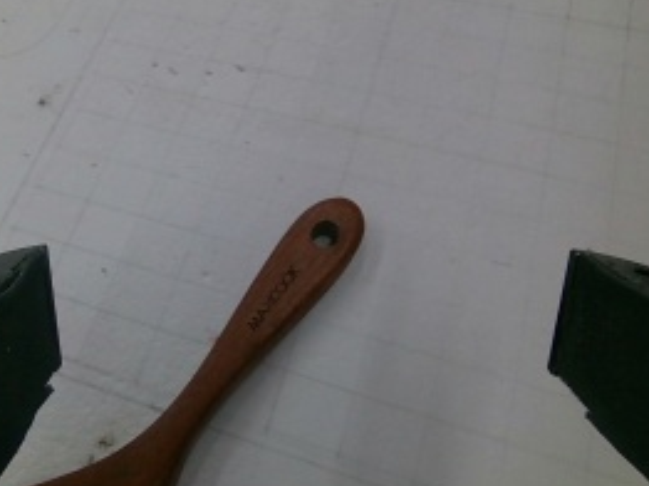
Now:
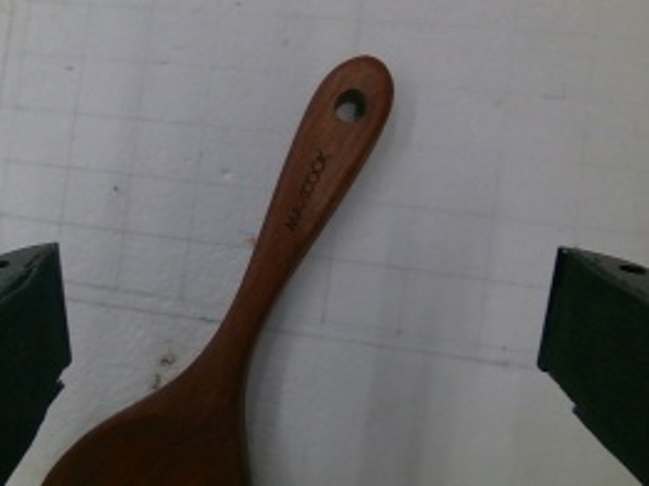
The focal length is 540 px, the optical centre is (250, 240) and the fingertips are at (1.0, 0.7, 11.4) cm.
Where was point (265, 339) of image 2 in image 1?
[207, 436]
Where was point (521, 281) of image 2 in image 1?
[462, 424]
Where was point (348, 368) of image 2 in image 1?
[282, 484]
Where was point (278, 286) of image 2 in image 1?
[231, 380]
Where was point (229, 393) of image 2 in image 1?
[158, 480]
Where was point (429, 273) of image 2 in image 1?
[376, 401]
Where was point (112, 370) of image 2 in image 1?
[48, 443]
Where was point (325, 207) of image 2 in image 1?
[288, 315]
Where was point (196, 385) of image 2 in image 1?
[127, 465]
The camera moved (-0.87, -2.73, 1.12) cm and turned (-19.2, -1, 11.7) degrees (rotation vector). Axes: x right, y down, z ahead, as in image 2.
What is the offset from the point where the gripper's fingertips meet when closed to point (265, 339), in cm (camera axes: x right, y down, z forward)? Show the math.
In image 1: (207, 436)
Lens distortion: small
With the camera's turn undone = (207, 436) rotated by (19.2, 1, -11.7) degrees = (239, 251)
Disparity in y = 251 − 339 = -88 px
Pixels from centre = 251 − 240 = 11 px
Depth = (focal length × move down − pixels from centre × move ahead) ÷ disparity = (540 × (-2.73) − 11 × 1.12) ÷ (-88) = (-1474.2 − 12.32) ÷ (-88) = -1486.52 ÷ (-88) = 16.9 cm
Right of the camera = (x − centre x) × depth ÷ focal length = (265 − 250) × 16.9 ÷ 540 = 0.5 cm
Down from the camera = (y − centre y) × depth ÷ focal length = (339 − 240) × 16.9 ÷ 540 = 3.1 cm
Offset = (right, down, depth) − fingertips = (0.5, 3.1, 16.9) − (1.0, 0.7, 11.4) = (-0.5, 2.4, 5.5) cm
Between the fingers? no
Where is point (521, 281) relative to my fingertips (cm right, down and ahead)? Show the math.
In image 1: (462, 424)
Lens distortion: small
With the camera's turn undone = (462, 424) rotated by (19.2, 1, -11.7) degrees = (478, 193)
Disparity in y = 193 − 281 = -88 px
Pixels from centre = 193 − 240 = -47 px
Depth = (focal length × move down − pixels from centre × move ahead) ÷ disparity = (540 × (-2.73) − (-47) × 1.12) ÷ (-88) = (-1474.2 − (-52.64)) ÷ (-88) = -1421.56 ÷ (-88) = 16.2 cm
Right of the camera = (x − centre x) × depth ÷ focal length = (521 − 250) × 16.2 ÷ 540 = 8.1 cm
Down from the camera = (y − centre y) × depth ÷ focal length = (281 − 240) × 16.2 ÷ 540 = 1.2 cm
Offset = (right, down, depth) − fingertips = (8.1, 1.2, 16.2) − (1.0, 0.7, 11.4) = (7.1, 0.5, 4.8) cm
Between the fingers? no
